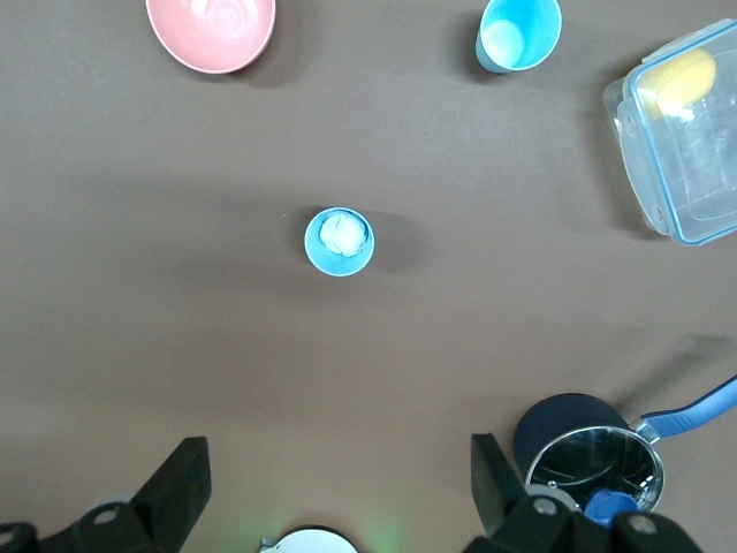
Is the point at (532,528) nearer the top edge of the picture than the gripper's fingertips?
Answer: No.
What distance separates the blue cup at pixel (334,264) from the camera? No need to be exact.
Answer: Roughly 21 inches.
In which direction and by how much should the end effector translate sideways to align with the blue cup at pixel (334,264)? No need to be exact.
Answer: 1 inch to the left.
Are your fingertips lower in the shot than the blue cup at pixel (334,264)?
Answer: Yes.
